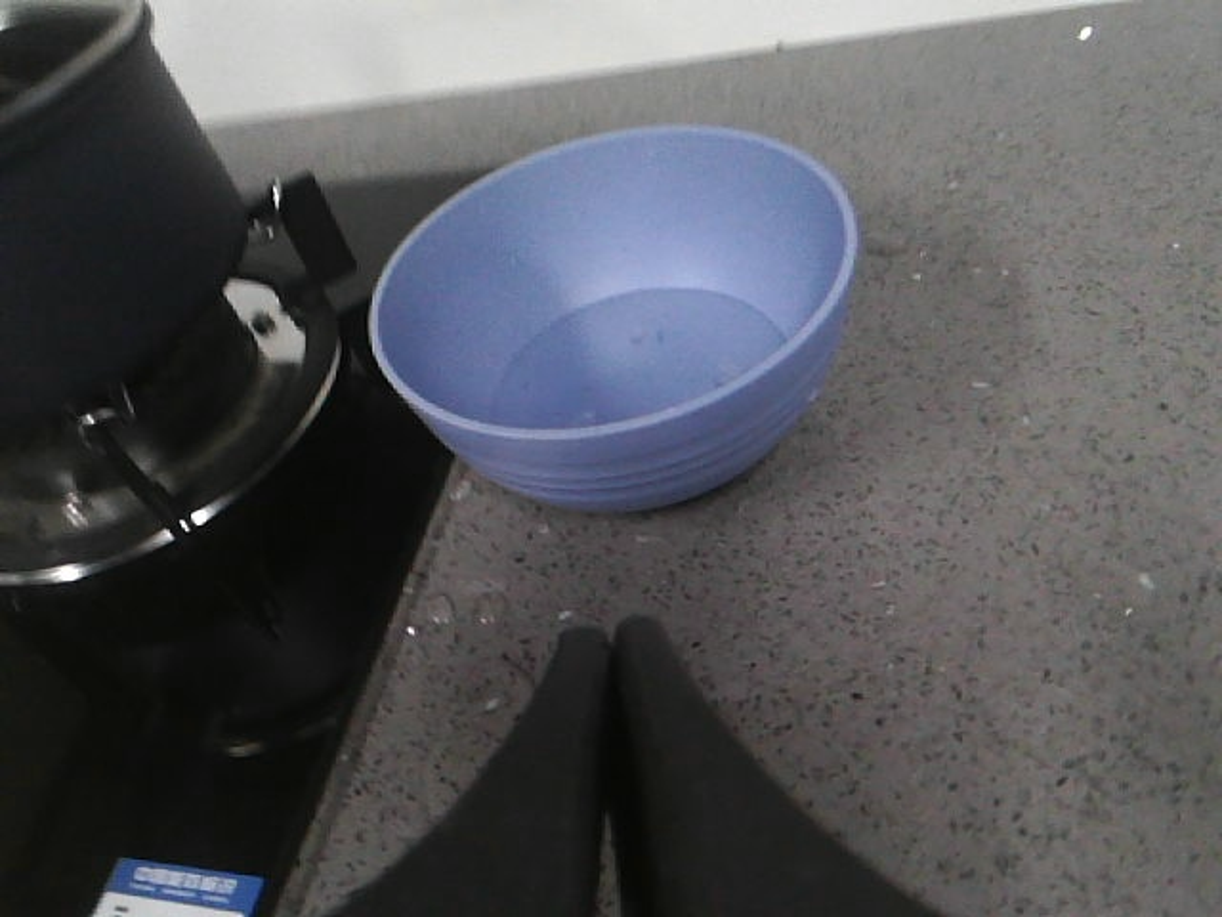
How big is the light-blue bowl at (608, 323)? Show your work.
Physical size ≈ 13.8 cm
Opposite edges: (371, 318), (842, 318)
Size in the image = 842 - 371 = 471 px
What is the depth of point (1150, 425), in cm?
28.6
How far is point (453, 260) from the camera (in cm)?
32.2
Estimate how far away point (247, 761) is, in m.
0.266
